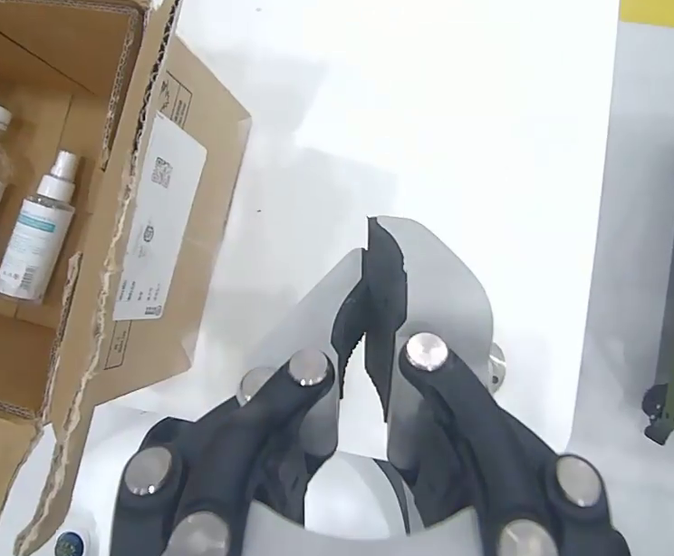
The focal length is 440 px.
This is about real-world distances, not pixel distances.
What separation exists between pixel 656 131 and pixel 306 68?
0.906m

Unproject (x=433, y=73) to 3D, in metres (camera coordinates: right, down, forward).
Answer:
(0.081, -0.180, 0.366)

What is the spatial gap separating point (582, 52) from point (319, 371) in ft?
1.290

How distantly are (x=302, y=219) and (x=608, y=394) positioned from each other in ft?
2.831

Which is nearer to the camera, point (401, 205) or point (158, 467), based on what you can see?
point (158, 467)

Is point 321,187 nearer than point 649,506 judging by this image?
Yes

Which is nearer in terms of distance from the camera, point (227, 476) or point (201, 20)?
point (227, 476)

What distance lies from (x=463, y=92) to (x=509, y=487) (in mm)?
362

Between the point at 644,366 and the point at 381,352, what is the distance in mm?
1027

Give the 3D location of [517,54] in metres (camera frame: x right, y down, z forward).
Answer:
(0.154, -0.193, 0.351)

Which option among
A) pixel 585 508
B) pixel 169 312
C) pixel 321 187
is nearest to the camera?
pixel 585 508

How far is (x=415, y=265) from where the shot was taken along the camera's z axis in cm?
10.4

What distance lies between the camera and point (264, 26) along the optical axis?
1.292 ft

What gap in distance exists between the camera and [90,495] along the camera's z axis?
27.64 inches

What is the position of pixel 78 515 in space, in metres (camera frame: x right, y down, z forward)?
(-0.398, 0.364, 0.691)

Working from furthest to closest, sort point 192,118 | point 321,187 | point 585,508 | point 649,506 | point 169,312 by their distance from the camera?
point 649,506
point 321,187
point 169,312
point 192,118
point 585,508

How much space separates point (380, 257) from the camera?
11.5 centimetres

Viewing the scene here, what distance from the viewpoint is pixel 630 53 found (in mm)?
895

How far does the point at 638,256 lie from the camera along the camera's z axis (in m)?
0.891

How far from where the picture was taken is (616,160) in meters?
0.900

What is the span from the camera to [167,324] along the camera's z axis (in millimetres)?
342

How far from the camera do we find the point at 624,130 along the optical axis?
0.897 metres

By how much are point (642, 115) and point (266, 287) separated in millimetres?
976
